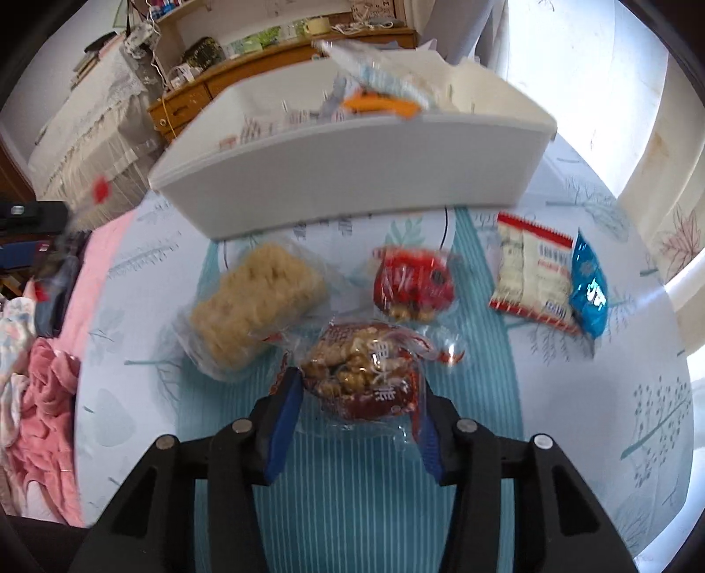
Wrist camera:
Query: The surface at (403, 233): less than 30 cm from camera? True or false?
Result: true
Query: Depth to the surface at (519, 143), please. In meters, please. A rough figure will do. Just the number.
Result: 0.13
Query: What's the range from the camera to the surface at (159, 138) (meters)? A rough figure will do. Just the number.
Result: 0.89
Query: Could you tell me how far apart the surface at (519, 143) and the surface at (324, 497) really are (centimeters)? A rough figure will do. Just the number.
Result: 25
